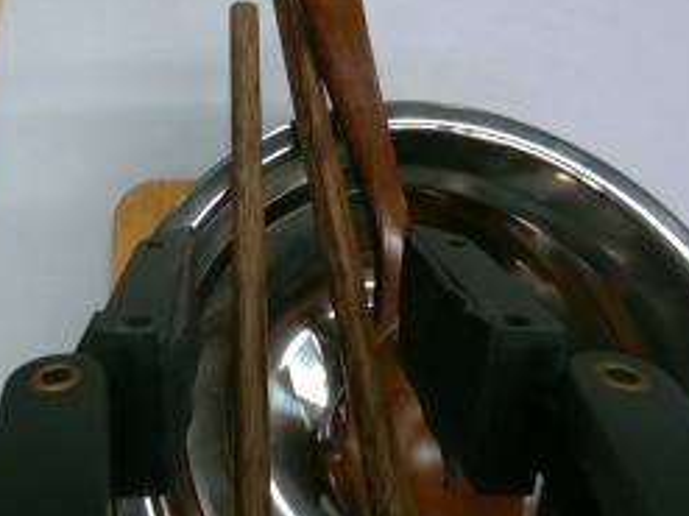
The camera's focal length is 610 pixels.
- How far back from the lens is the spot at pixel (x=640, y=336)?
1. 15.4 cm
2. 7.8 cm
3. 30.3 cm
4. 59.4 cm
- 1. 15.4 cm
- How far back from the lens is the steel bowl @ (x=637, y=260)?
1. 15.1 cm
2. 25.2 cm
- 1. 15.1 cm
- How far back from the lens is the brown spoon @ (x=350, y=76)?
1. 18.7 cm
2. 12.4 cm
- 2. 12.4 cm
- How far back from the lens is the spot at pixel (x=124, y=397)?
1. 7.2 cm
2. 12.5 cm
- 1. 7.2 cm
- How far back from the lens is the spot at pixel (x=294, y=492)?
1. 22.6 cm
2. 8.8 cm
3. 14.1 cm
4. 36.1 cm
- 3. 14.1 cm
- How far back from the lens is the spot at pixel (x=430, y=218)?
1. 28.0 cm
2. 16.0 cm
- 2. 16.0 cm
